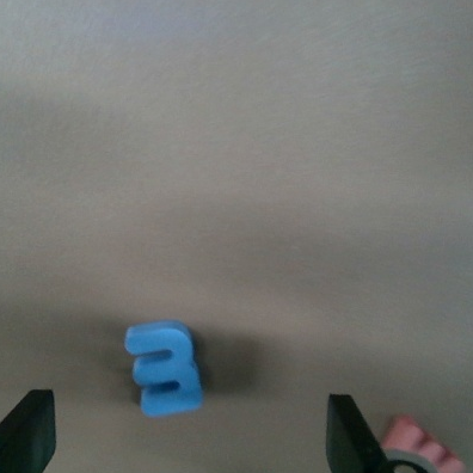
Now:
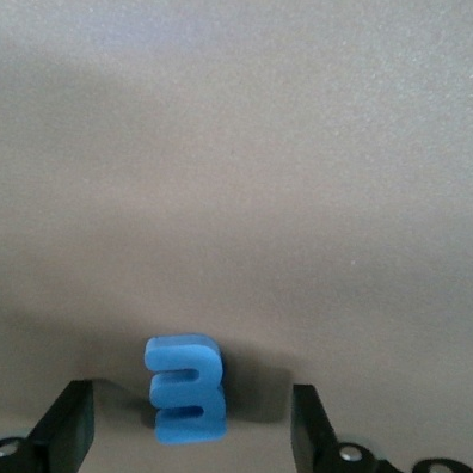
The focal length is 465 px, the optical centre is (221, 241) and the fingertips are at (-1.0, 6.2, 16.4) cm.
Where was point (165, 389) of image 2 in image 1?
[146, 369]
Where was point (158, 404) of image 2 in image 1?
[140, 382]
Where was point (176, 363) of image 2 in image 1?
[153, 344]
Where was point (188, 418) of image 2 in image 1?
[168, 392]
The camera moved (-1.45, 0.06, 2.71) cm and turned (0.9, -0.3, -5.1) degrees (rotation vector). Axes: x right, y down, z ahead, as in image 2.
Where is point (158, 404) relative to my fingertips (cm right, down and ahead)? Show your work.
In image 1: (140, 382)
Lens distortion: small
With the camera's turn undone = (140, 382) rotated by (-0.9, 0.3, 5.1) degrees = (130, 382)
Shift in x = 130 − 158 = -28 px
Pixels from centre = 130 − 221 = -91 px
Depth = (focal length × move right − pixels from centre × move ahead) ÷ shift = (465 × (-1.45) − (-91) × 2.71) ÷ (-28) = (-674.25 − (-246.61)) ÷ (-28) = -427.64 ÷ (-28) = 15.3 cm
Right of the camera = (x − centre x) × depth ÷ focal length = (158 − 221) × 15.3 ÷ 465 = -2.1 cm
Down from the camera = (y − centre y) × depth ÷ focal length = (404 − 241) × 15.3 ÷ 465 = 5.4 cm
Offset = (right, down, depth) − fingertips = (-2.1, 5.4, 15.3) − (-1.0, 6.2, 16.4) = (-1.1, -0.8, -1.1) cm
Between the fingers? yes
